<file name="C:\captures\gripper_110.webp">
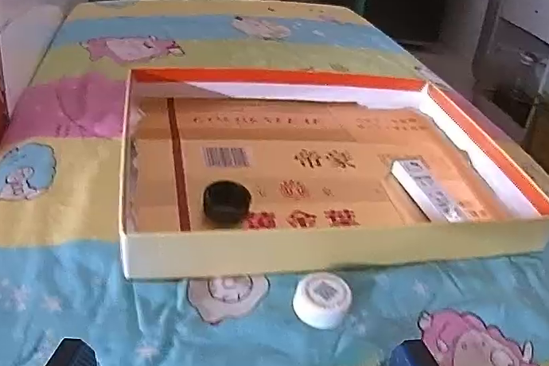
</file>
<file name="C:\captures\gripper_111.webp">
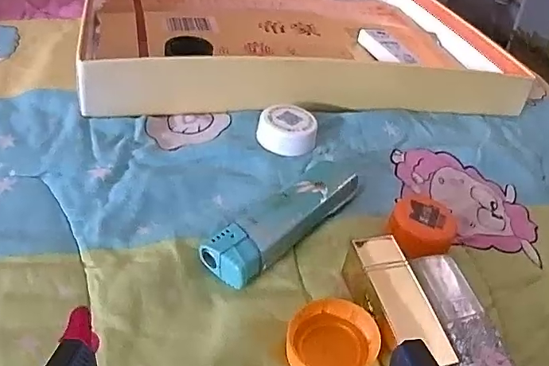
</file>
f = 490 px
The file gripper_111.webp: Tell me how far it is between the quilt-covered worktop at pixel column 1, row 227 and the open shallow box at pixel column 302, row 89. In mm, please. They're about 172 mm apart.
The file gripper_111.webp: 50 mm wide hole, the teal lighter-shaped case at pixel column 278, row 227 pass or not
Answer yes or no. yes
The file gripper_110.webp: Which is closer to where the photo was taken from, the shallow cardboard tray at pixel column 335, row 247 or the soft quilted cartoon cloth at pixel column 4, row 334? The soft quilted cartoon cloth is closer to the camera.
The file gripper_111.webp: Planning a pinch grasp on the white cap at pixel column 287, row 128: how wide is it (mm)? Roughly 30 mm.
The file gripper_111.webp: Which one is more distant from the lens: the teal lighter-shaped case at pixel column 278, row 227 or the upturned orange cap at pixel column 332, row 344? The teal lighter-shaped case lies farther out.
